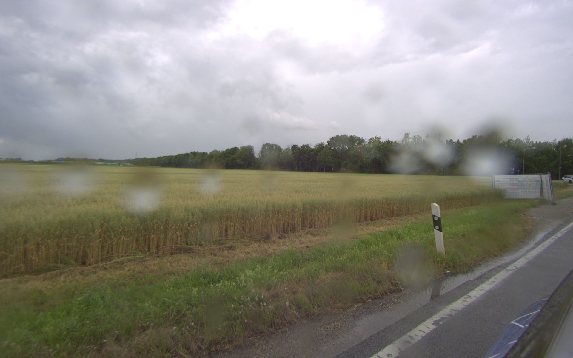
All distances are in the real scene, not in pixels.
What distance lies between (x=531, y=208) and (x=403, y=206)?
24.3ft

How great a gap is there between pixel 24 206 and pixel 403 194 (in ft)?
42.4

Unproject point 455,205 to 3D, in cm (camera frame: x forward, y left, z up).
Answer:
(1607, -940, -159)

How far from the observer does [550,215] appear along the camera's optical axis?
12.0 meters

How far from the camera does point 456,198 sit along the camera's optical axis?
16199 mm

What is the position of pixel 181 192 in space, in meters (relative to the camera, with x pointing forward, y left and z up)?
(10.52, 3.58, -0.58)

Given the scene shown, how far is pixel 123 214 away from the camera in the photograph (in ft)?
20.2

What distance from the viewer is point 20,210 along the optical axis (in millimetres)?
5760

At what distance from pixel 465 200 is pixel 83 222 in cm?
1868

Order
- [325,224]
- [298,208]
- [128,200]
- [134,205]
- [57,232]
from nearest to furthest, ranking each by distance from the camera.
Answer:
[57,232] → [134,205] → [128,200] → [298,208] → [325,224]

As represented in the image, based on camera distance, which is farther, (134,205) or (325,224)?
(325,224)

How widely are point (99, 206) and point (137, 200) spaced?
0.99 meters

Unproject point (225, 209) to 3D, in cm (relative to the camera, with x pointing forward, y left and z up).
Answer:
(759, 147, -85)

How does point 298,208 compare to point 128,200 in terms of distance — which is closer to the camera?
point 128,200

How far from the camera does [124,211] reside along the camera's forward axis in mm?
6293

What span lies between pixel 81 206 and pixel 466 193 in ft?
60.8

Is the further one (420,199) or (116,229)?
(420,199)

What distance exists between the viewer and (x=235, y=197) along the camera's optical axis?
31.2 ft

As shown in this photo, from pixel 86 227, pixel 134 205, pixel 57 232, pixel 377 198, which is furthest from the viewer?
pixel 377 198

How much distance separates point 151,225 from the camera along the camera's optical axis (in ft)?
21.3

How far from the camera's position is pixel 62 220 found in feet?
17.8

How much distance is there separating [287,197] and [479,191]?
14568 mm

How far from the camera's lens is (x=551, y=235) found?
7.60 m
